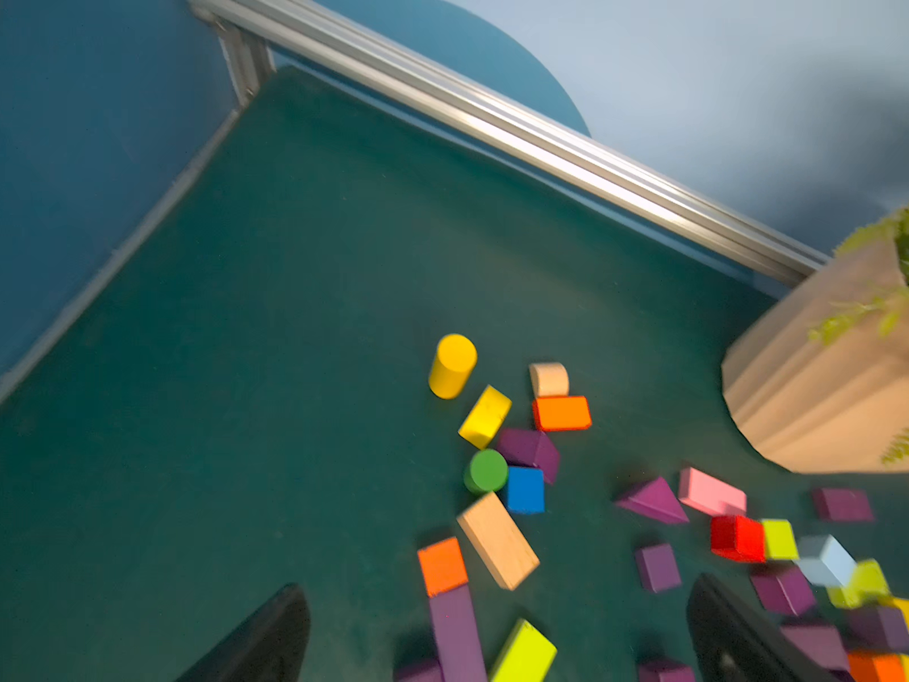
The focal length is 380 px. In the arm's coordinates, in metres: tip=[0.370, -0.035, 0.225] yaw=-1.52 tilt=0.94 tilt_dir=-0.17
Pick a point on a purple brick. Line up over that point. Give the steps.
Purple brick: at (452, 604)
Spot straight below the gripper: (414, 571)
Offset right in the picture ≈ 0.027 m
Offset up in the picture ≈ -0.019 m
Picture right, in the arm's axes = (cos(yaw), sin(yaw)) = (cos(-1.52), sin(-1.52)) = (0.051, -0.999)
Picture up, in the arm's axes = (-sin(yaw), cos(yaw)) = (0.999, 0.051)
Move = offset right × picture right + offset up × picture up = 0.027 × (0.051, -0.999) + (-0.019) × (0.999, 0.051) = (-0.018, -0.028) m
Target = tip + move = (0.370, -0.035) + (-0.018, -0.028) = (0.352, -0.063) m
Length of the move = √((-0.018)² + (-0.028)²) = 0.033 m
Lined up before the move (within 0.02 m)? 0.033 ≥ 0.02, so no
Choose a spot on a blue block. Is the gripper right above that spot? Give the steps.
Blue block: at (524, 479)
Spot straight below the gripper: (414, 571)
Offset right in the picture ≈ 0.076 m
Offset up in the picture ≈ 0.059 m
Picture right, in the arm's axes = (cos(yaw), sin(yaw)) = (cos(-1.52), sin(-1.52)) = (0.051, -0.999)
Picture up, in the arm's axes = (-sin(yaw), cos(yaw)) = (0.999, 0.051)
Move = offset right × picture right + offset up × picture up = 0.076 × (0.051, -0.999) + 0.059 × (0.999, 0.051) = (0.063, -0.073) m
Target = tip + move = (0.370, -0.035) + (0.063, -0.073) = (0.433, -0.108) m
Length of the move = √(0.063² + (-0.073)²) = 0.096 m
Lined up (within 0.02 m)? 0.096 ≥ 0.02, so no
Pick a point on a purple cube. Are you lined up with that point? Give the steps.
Purple cube: at (657, 562)
Spot straight below the gripper: (414, 571)
Offset right in the picture ≈ 0.195 m
Offset up in the picture ≈ 0.004 m
Picture right, in the arm's axes = (cos(yaw), sin(yaw)) = (cos(-1.52), sin(-1.52)) = (0.051, -0.999)
Picture up, in the arm's axes = (-sin(yaw), cos(yaw)) = (0.999, 0.051)
Move = offset right × picture right + offset up × picture up = 0.195 × (0.051, -0.999) + 0.004 × (0.999, 0.051) = (0.014, -0.195) m
Target = tip + move = (0.370, -0.035) + (0.014, -0.195) = (0.384, -0.230) m
Length of the move = √(0.014² + (-0.195)²) = 0.196 m
Lined up (within 0.02 m)? 0.196 ≥ 0.02, so no
